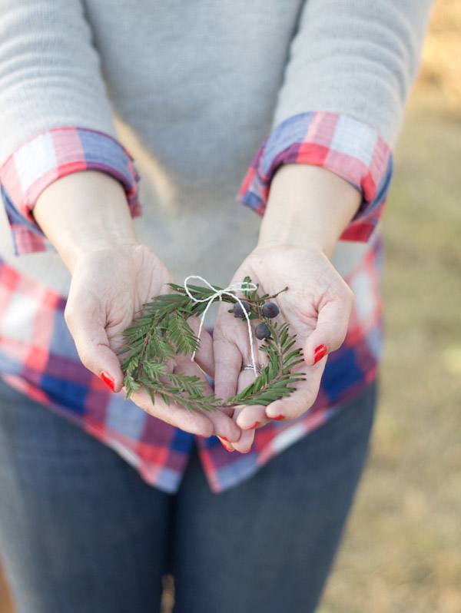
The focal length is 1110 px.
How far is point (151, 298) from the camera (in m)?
0.827
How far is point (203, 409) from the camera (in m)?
0.763
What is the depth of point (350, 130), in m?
0.835
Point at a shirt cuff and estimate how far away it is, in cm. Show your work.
Location: (329, 154)
Endpoints: (258, 150), (390, 174)
Span in pixels = sqrt((390 - 258)^2 + (174 - 150)^2) = 134 px
Actual span ≈ 10.1 cm
Distance = focal length * actual span / span in pixels = 1110 * 10.1 / 134 = 83.7 cm
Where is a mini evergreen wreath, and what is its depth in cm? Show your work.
Location: (180, 338)
Endpoints: (123, 347), (300, 349)
Span in pixels = sqrt((300 - 123)^2 + (349 - 347)^2) = 177 px
Actual span ≈ 12.6 cm
Distance = focal length * actual span / span in pixels = 1110 * 12.6 / 177 = 79.0 cm
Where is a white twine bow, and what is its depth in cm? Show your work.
Location: (220, 296)
Endpoints: (196, 274), (258, 373)
Span in pixels = sqrt((258 - 196)^2 + (373 - 274)^2) = 117 px
Actual span ≈ 8.8 cm
Distance = focal length * actual span / span in pixels = 1110 * 8.8 / 117 = 83.5 cm
